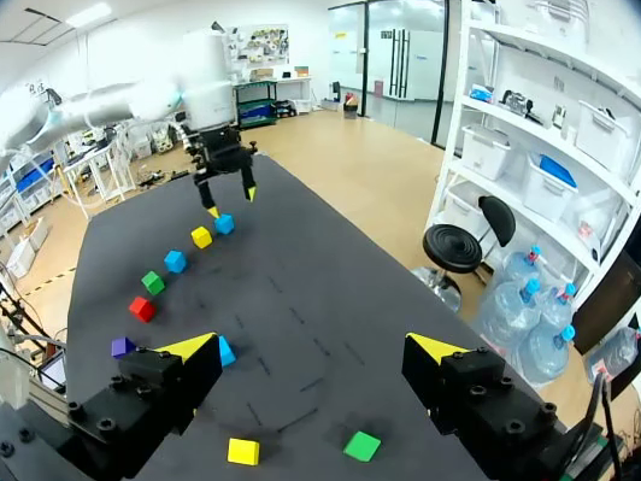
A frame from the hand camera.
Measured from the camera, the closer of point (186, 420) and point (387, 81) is point (186, 420).
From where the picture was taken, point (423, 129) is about three hundred fourteen centimetres away.
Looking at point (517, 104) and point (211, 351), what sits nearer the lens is point (211, 351).
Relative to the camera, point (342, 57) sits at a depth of three hundred fifty-five centimetres.
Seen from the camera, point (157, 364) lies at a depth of six centimetres.
